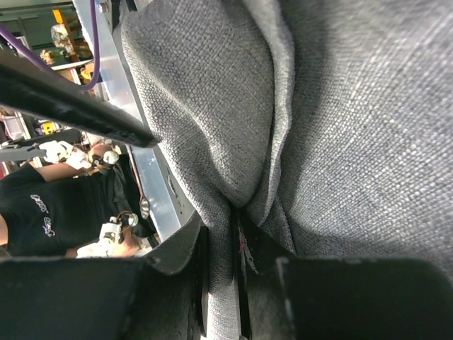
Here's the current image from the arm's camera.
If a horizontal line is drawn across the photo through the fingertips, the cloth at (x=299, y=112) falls above it.
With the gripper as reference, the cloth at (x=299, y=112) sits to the right.
